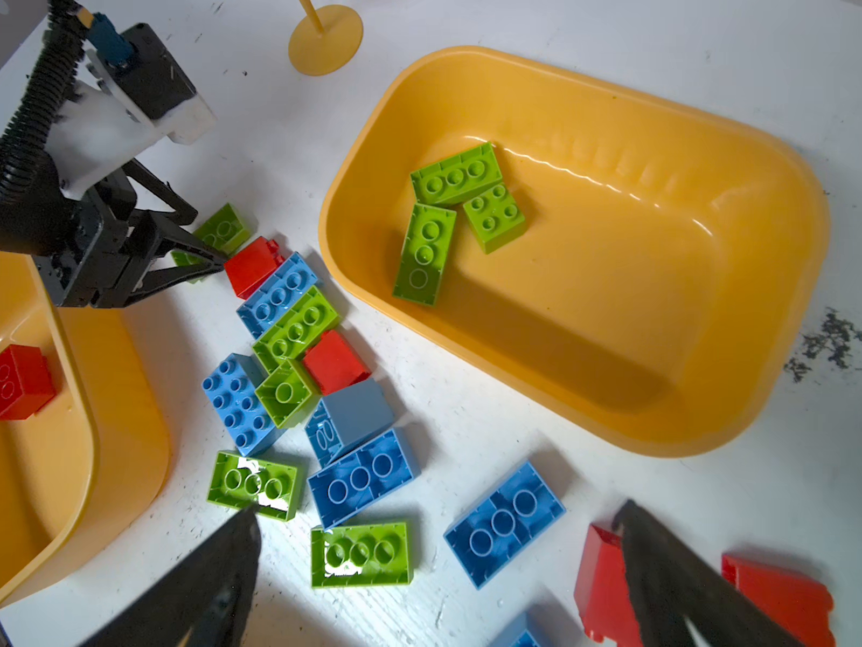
A scanner reads this picture one horizontal line at a time, beginning with the top line. Which of the blue lego seen at 352,416 or the green brick seen at 359,556 does it reach first? The blue lego.
Suppose the image is rotated so its left edge becomes the top edge. Would the blue brick seen at 520,508 be above or below the blue lego seen at 352,416? Below.
When the gripper slides sideways to push the green brick seen at 359,556, which side of the gripper trails, right or left, from the camera's view? Right.
Seen from the camera, does reaching the blue lego seen at 352,416 from its left put the hand between the blue brick seen at 520,508 and the blue lego seen at 352,416? No.
